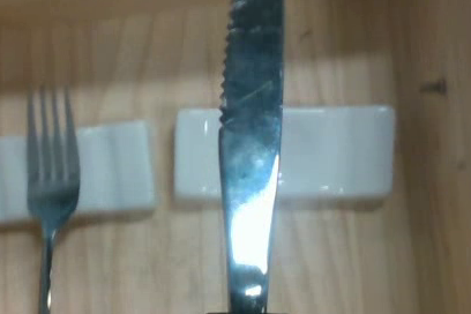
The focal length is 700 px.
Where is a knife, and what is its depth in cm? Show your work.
Pixel: (252, 148)
Edge pixels: (219, 131), (280, 134)
Apparent size = √((280 - 219)² + (134 - 131)²) = 61 px
Physical size ≈ 1.5 cm
Depth = focal length · physical size / apparent size = 700 · 1.5 / 61 = 17.2 cm
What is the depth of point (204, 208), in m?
0.37
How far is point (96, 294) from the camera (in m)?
0.37
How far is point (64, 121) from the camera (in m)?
0.37
